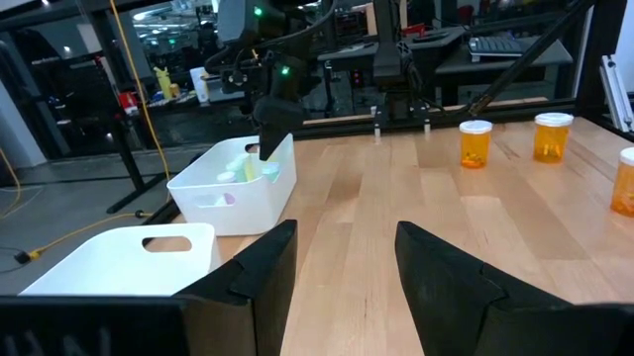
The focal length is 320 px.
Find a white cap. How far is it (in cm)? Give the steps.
Pixel: (476, 127)
Edge pixels: (460, 127), (491, 127)
Apparent size = 491 - 460 = 31 px
True size ≈ 4.5 cm
Depth = focal length * true size / apparent size = 320 * 4.5 / 31 = 46.5 cm
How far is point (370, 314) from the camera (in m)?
0.290
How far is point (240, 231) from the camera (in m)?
0.435
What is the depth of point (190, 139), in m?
3.360
